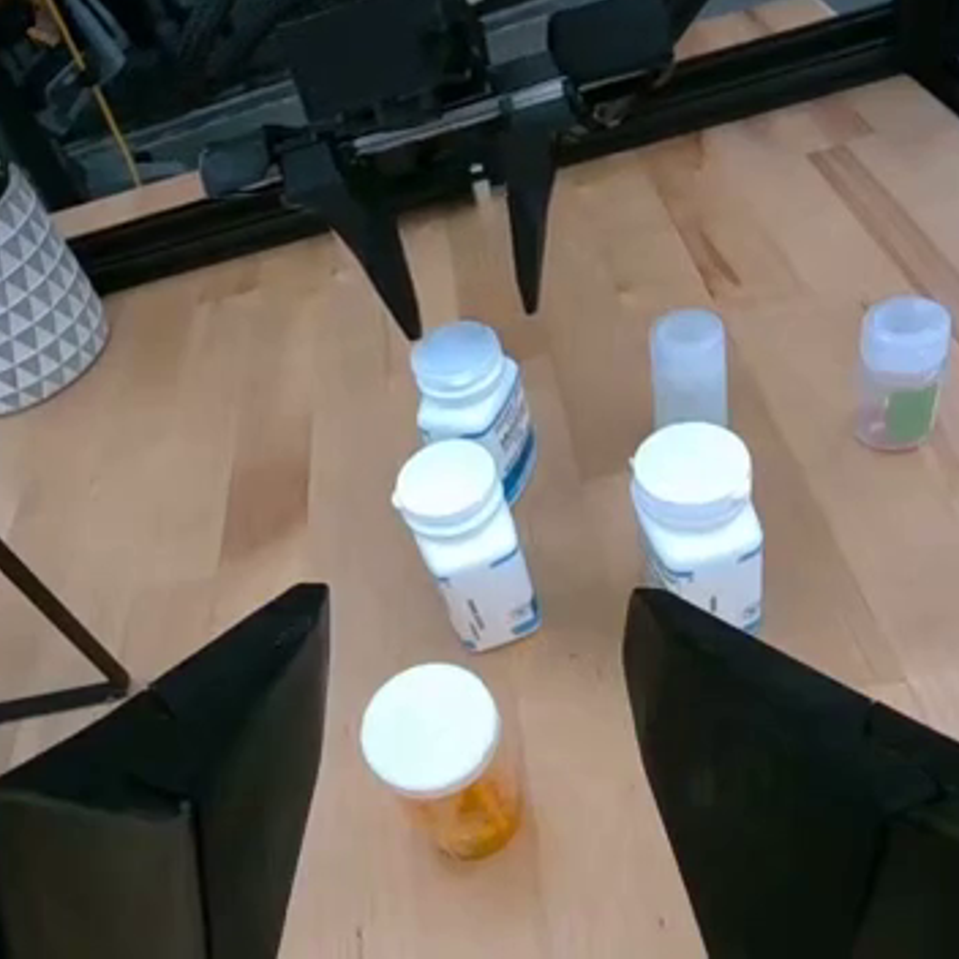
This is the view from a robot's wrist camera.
Right now, the orange bottle at pixel x=437, y=756 is 0.183 meters from the gripper tips.
